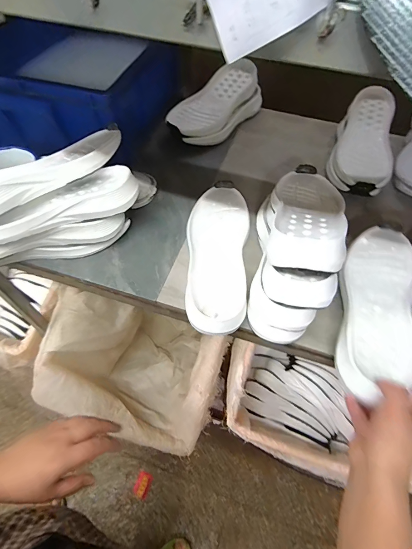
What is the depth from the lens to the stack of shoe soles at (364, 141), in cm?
66.4
